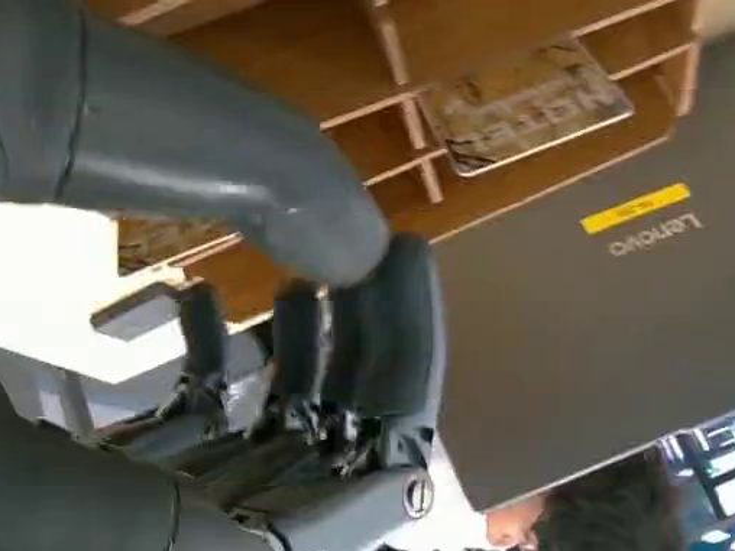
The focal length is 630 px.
The printed card at (524, 103) sits 19.3 cm from the camera.
At its longest, the printed card at (524, 103) measures roughly 5.6 cm.
